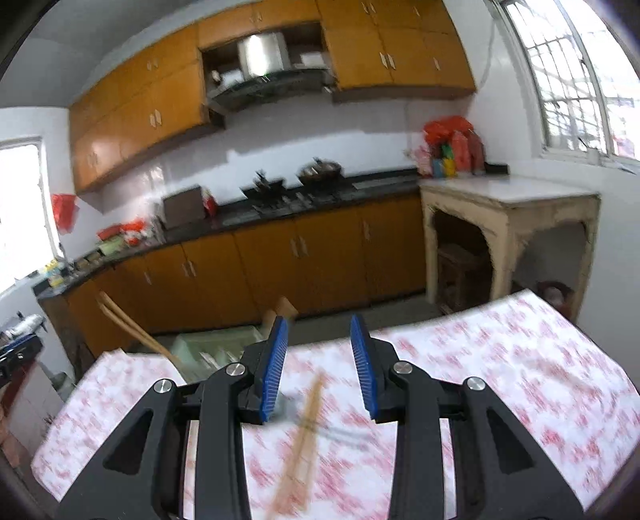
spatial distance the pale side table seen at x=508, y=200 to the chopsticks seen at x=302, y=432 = 0.82 m
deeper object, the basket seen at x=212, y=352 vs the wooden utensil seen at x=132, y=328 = The basket
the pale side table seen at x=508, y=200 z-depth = 0.60 m
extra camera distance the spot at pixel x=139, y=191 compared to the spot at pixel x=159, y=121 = 0.52 m
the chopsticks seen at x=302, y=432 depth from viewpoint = 0.30 m
